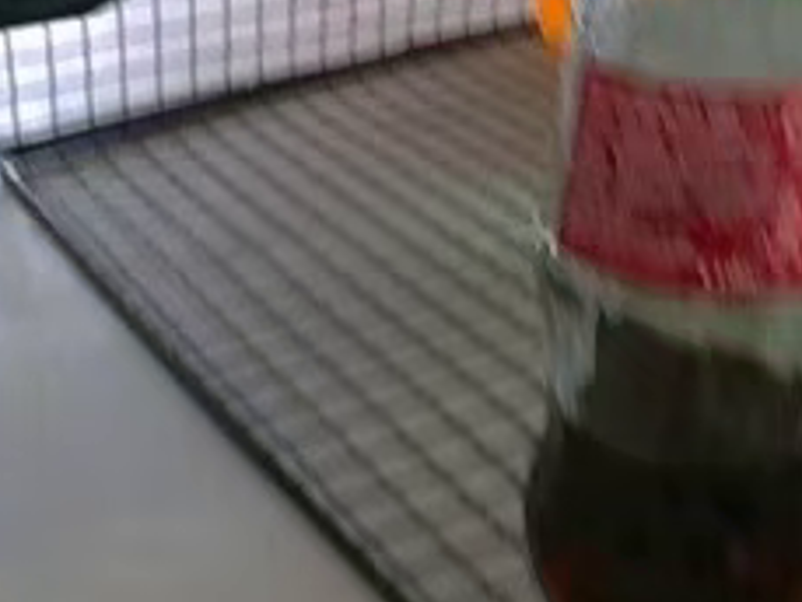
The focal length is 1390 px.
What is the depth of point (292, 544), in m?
0.280
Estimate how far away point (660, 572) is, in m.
0.228
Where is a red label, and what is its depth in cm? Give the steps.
Pixel: (705, 190)
Endpoints: (726, 89), (726, 295)
Size in pixels = 295 - 89 = 206 px
True size ≈ 3.1 cm
Distance from the camera = focal length · true size / size in pixels = 1390 · 3.1 / 206 = 20.9 cm
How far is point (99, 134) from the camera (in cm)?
46.9
